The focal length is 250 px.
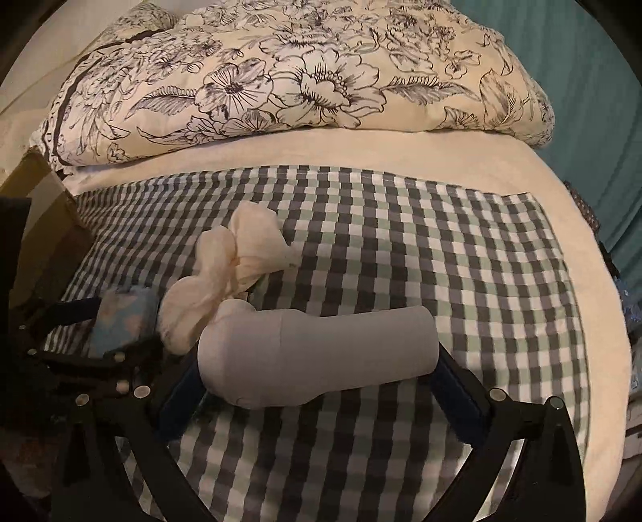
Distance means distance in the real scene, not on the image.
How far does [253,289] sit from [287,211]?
67 mm

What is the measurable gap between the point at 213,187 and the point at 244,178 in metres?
0.035

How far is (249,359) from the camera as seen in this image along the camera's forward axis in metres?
0.081

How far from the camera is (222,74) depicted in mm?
221

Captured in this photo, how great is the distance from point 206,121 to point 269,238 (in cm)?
24.1

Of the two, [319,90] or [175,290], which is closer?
[175,290]

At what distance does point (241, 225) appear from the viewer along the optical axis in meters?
0.129

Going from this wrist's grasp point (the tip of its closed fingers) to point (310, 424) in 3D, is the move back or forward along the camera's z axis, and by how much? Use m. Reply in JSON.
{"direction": "back", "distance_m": 0.021}

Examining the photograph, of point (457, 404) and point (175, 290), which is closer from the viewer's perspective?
point (457, 404)

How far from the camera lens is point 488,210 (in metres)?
0.171

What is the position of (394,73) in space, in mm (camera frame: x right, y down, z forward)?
(87, -232, 216)

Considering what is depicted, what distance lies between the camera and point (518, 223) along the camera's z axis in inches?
6.19

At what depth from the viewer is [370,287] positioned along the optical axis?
14.5 centimetres

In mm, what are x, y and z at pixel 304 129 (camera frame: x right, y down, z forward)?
(-20, -181, 283)

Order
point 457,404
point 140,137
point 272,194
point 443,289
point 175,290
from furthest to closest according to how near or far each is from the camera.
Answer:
point 140,137 → point 272,194 → point 443,289 → point 175,290 → point 457,404

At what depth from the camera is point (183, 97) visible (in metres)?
0.228

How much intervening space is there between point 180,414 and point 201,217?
0.174 meters

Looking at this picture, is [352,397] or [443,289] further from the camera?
[443,289]

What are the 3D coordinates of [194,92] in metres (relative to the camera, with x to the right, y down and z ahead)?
(-0.162, -0.227, 0.227)

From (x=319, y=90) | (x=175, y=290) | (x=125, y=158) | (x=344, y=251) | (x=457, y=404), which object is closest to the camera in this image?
(x=457, y=404)

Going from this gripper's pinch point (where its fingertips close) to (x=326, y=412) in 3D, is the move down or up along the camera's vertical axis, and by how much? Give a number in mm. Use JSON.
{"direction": "down", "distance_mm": 35}

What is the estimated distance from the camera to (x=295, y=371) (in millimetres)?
82

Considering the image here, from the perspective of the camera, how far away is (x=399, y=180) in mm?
193

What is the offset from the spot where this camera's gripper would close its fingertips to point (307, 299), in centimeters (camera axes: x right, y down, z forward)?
(-0.8, -1.9, 1.7)

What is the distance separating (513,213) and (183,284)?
245 millimetres

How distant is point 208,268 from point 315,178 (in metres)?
0.131

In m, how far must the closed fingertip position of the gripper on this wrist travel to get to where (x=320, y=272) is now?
0.043
